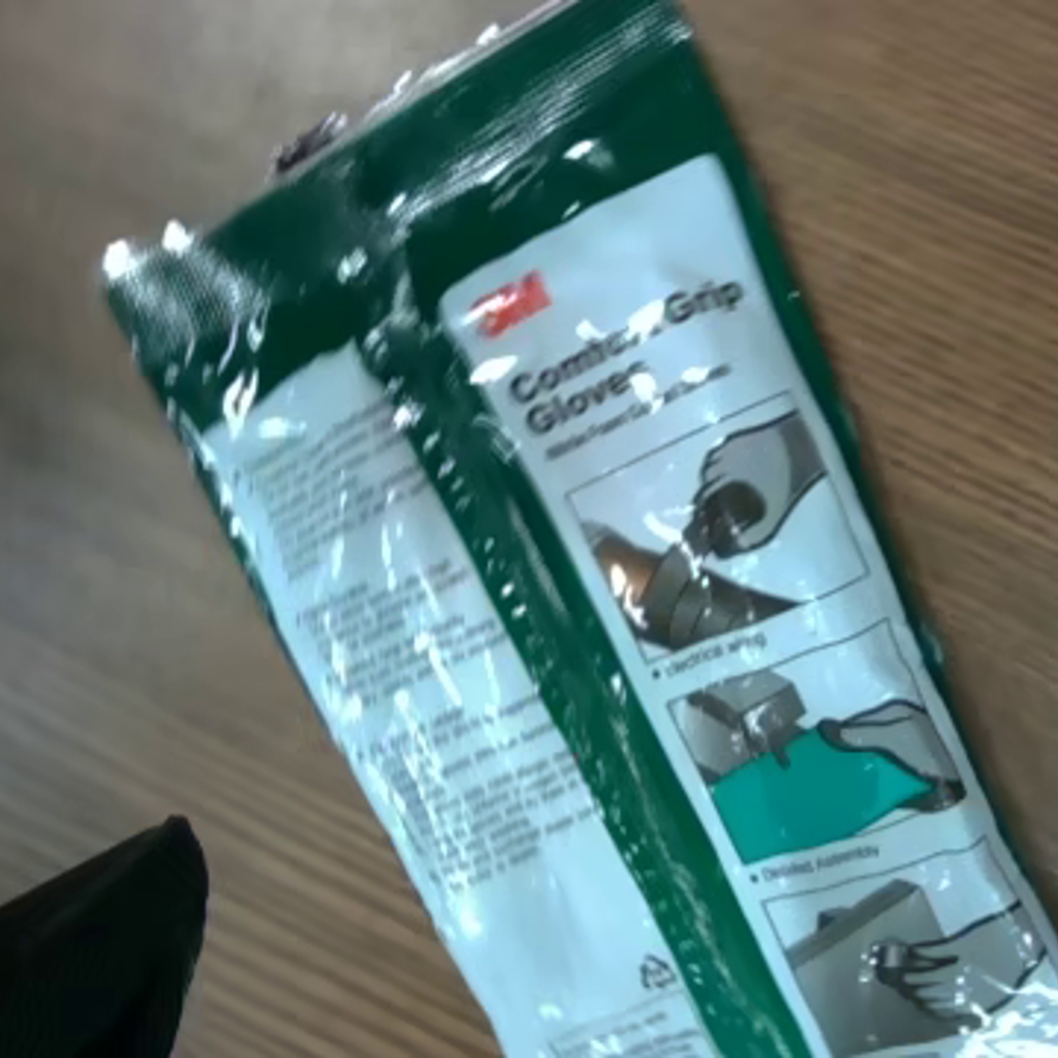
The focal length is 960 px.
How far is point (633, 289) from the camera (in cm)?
18.1
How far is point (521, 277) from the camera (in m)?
0.186
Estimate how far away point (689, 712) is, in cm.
19.3
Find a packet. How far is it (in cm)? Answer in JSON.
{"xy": [486, 368], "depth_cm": 18.8}
